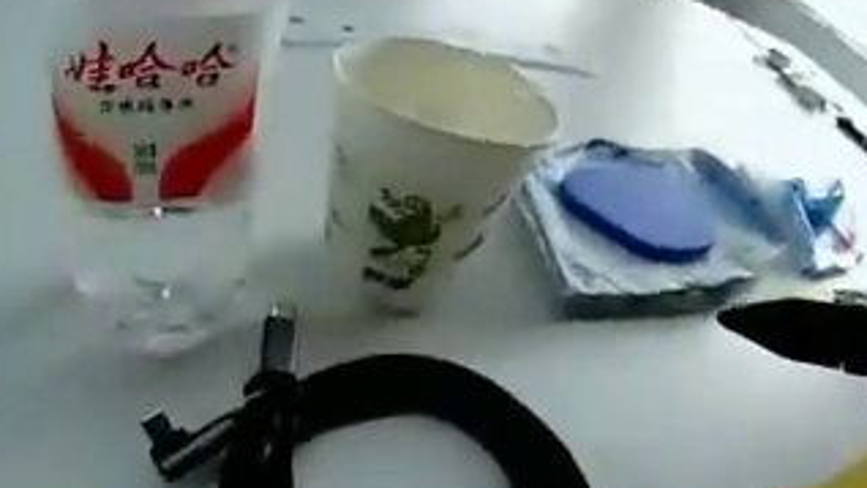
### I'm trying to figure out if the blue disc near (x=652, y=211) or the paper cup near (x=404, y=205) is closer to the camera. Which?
The paper cup is closer to the camera.

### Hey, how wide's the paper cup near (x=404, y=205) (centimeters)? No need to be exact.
Around 6 centimeters, I'd say.

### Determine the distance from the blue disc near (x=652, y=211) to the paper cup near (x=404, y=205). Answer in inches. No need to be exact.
I'd say 7 inches.

